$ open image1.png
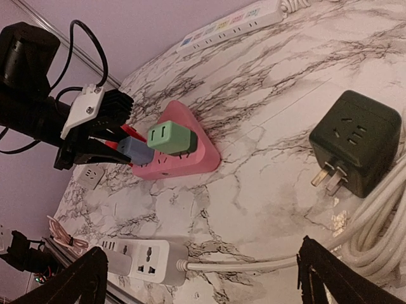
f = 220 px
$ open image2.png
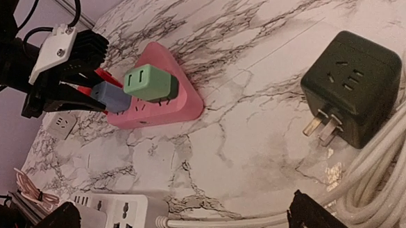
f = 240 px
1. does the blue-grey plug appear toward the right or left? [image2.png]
Left
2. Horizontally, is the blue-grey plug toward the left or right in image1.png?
Left
